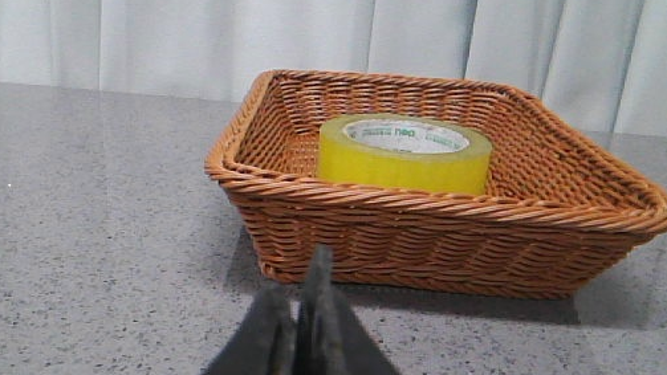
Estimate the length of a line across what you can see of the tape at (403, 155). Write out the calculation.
Real span ≈ 10.4 cm
Edges: (320, 143), (489, 160)
Apparent span = sqrt((489 - 320)^2 + (160 - 143)^2) = 170 px
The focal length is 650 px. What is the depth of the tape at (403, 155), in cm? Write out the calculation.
Distance from the camera = focal length * real span / apparent span = 650 * 10.4 / 170 = 39.8 cm
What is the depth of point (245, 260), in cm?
37.9
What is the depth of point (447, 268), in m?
0.34
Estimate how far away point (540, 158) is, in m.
0.48
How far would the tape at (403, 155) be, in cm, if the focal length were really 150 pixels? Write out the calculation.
Distance from the camera = focal length * real span / apparent span = 150 * 10.4 / 170 = 9.2 cm
